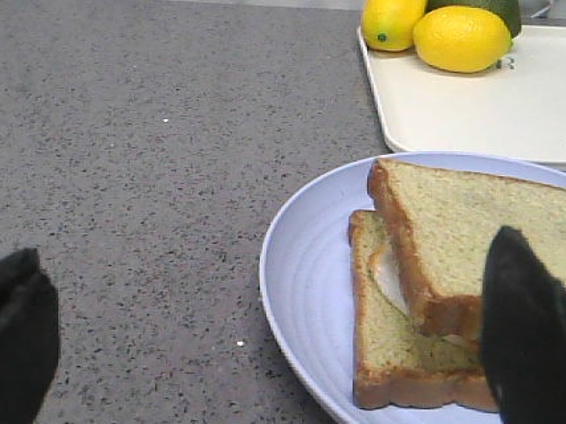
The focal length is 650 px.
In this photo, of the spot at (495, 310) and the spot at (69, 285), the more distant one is the spot at (69, 285).
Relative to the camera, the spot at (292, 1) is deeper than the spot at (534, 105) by 18.0 centimetres.
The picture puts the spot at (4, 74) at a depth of 53.0 centimetres.
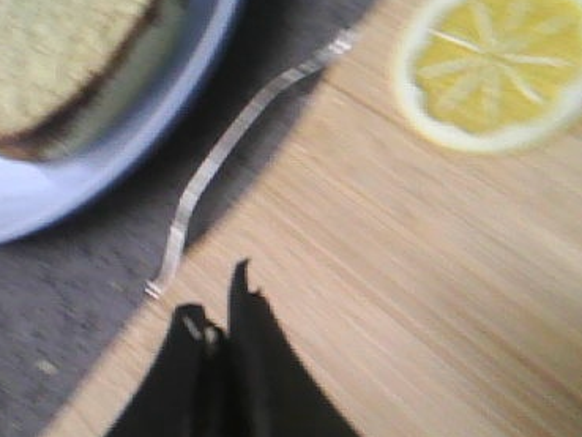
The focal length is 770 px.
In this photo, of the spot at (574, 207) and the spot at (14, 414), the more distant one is the spot at (14, 414).
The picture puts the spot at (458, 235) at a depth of 22.0 centimetres.
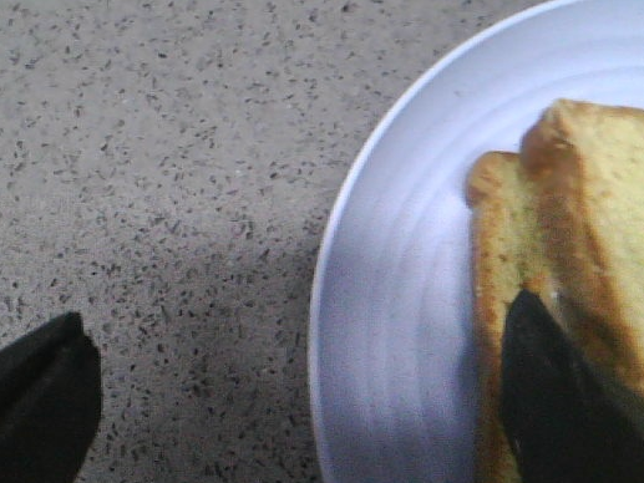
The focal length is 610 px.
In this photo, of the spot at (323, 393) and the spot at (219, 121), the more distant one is the spot at (219, 121).
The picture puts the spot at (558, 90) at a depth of 19.7 centimetres.
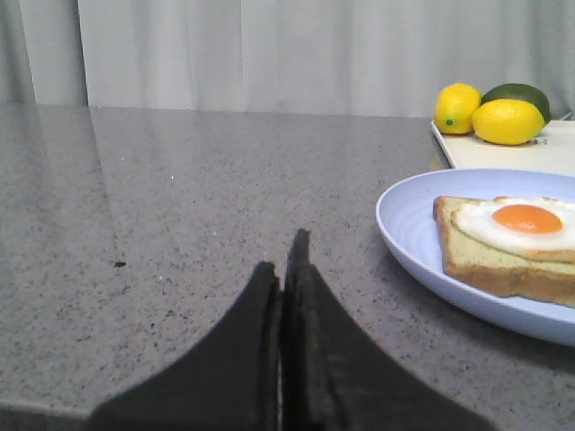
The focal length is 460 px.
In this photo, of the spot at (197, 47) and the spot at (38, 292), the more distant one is the spot at (197, 47).
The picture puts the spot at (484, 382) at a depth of 22.3 centimetres.
